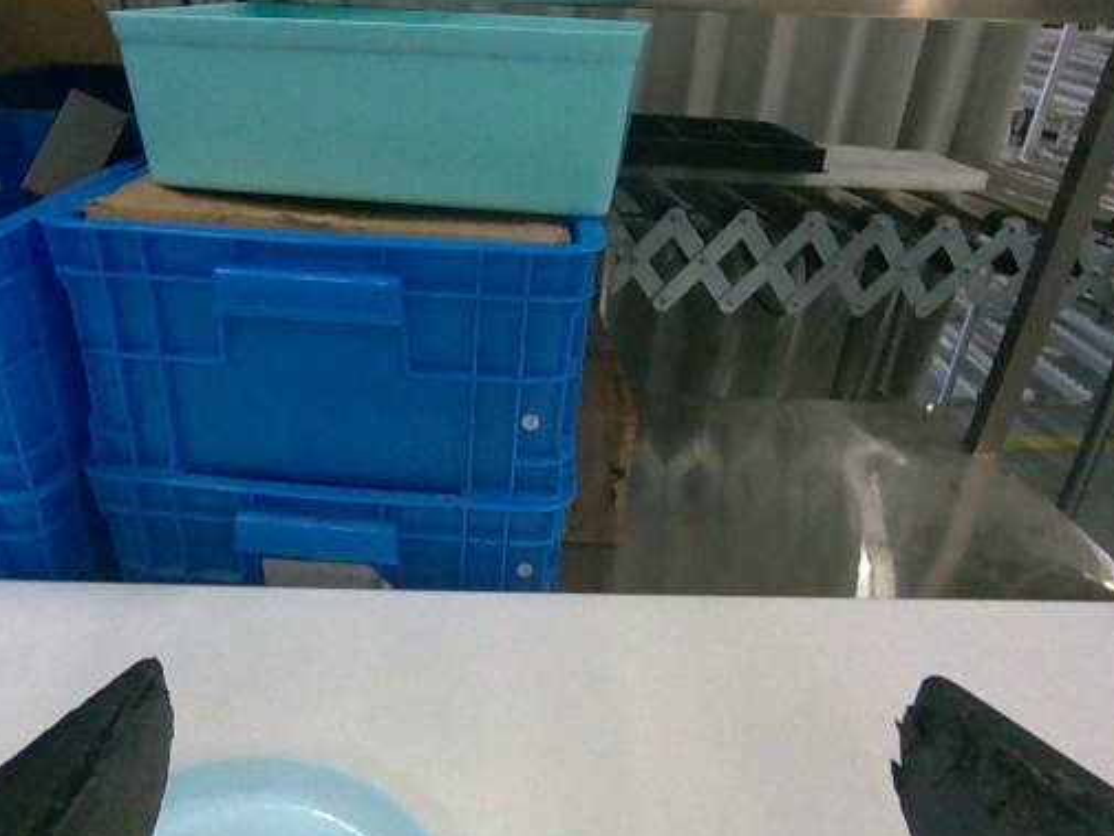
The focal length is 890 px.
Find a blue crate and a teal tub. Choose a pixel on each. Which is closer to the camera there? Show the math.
Blue crate: at (184, 530), depth ≈ 57.5 cm
Teal tub: at (409, 106), depth ≈ 51.3 cm
Comparison: 51.3 < 57.5
Closer: teal tub
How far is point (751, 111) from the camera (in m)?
1.922
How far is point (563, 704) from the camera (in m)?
0.463
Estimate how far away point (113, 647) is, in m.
0.491
